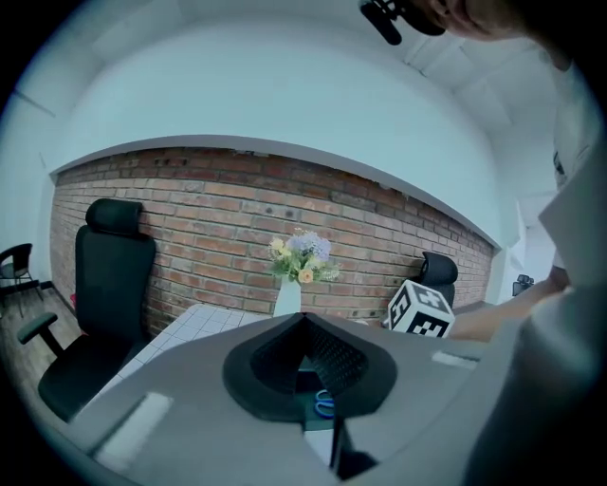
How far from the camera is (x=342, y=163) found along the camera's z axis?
51.2cm

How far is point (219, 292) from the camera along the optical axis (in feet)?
1.776

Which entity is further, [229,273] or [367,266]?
[367,266]

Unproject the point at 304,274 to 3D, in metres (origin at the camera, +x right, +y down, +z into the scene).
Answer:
(0.004, 0.083, 0.374)

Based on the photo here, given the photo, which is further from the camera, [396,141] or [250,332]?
[396,141]

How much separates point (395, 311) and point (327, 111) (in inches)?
27.01

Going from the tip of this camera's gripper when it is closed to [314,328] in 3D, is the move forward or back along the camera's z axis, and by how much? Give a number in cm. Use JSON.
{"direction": "back", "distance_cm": 1.8}

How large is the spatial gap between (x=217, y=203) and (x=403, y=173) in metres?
0.803

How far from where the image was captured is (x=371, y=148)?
1.588 ft

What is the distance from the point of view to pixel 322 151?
0.456m

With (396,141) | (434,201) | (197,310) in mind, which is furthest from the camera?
(434,201)

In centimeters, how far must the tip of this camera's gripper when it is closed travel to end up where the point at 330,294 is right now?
55.2

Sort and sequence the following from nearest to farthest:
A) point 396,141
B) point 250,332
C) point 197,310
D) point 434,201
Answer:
point 250,332
point 197,310
point 396,141
point 434,201

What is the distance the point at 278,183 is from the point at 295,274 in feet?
1.267

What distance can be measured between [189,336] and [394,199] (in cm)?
102.8

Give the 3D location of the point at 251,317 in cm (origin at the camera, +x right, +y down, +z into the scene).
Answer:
(-21.2, 30.4, 53.3)

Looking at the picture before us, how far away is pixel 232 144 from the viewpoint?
0.453m

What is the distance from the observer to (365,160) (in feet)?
1.576

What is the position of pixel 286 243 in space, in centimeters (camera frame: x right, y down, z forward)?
(-5.2, -0.1, 45.0)

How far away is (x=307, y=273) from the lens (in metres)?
0.375

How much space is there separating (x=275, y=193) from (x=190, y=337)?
59.7 centimetres

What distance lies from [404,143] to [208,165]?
0.905 meters

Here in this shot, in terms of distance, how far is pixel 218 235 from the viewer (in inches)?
21.03

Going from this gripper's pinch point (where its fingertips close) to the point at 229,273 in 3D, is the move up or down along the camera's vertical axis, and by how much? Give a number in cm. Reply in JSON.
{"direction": "down", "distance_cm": 7.1}

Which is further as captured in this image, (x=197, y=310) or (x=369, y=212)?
(x=369, y=212)

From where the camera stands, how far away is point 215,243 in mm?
533

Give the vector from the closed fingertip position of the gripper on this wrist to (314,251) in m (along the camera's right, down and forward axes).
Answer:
(0.022, -0.033, 0.279)
